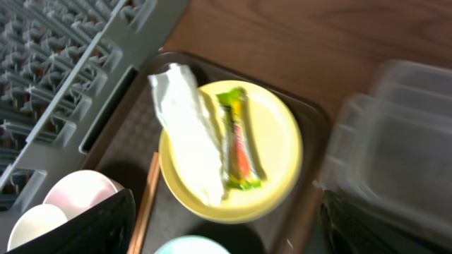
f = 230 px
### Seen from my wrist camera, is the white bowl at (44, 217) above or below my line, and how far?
5 inches down

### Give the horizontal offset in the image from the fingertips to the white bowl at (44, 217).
8 inches to the left

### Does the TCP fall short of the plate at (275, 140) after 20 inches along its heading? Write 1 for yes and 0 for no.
0

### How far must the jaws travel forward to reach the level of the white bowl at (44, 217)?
Roughly 4 inches

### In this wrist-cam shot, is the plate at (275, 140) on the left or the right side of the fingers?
Right

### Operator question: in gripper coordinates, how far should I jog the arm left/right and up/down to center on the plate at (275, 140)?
3 inches to the right; 3 inches down

